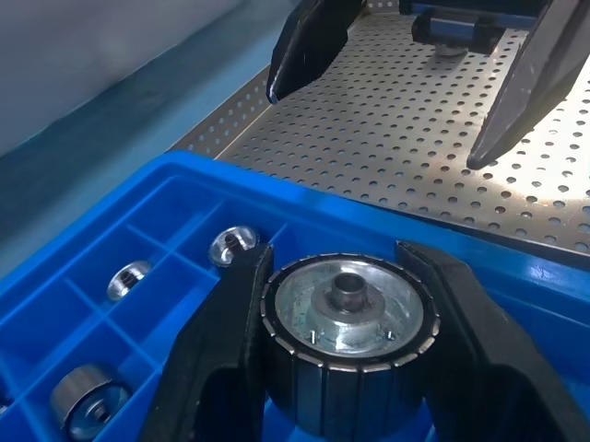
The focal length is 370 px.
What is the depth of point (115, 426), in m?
0.161
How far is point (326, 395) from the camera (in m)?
0.067
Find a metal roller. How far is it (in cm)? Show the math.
Position in the image: (351, 322)
Opposite edges: (266, 348), (428, 348)
Size in the image = 428 - 266 = 162 px
Physical size ≈ 3.1 cm
Depth = focal length × physical size / size in the image = 370 × 3.1 / 162 = 7.1 cm
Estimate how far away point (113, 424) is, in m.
0.160
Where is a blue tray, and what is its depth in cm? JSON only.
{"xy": [60, 324], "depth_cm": 22.8}
